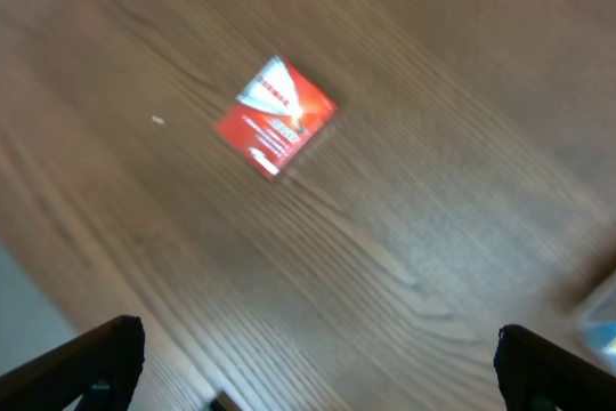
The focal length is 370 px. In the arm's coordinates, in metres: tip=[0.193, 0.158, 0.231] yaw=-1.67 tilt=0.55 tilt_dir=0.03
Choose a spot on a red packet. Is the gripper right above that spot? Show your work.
Red packet: pixel (283, 109)
Where the gripper would land: (337, 268)
Gap right in the image ~ -0.046 m
Gap up in the image ~ 0.138 m
Image right, in the arm's axes = (cos(yaw), sin(yaw)) = (cos(-1.67), sin(-1.67)) = (-0.099, -0.995)
Image up, in the arm's axes = (-sin(yaw), cos(yaw)) = (0.995, -0.099)
Move = gap right * image right + gap up * image up = -0.046 * (-0.099, -0.995) + 0.138 * (0.995, -0.099) = (0.142, 0.032) m
Goal = tip + move = (0.193, 0.158) + (0.142, 0.032) = (0.335, 0.190) m
Length of the move = sqrt(0.142**2 + 0.032**2) = 0.146 m
Lined up (within 0.02 m)? 0.146 >= 0.02, so no
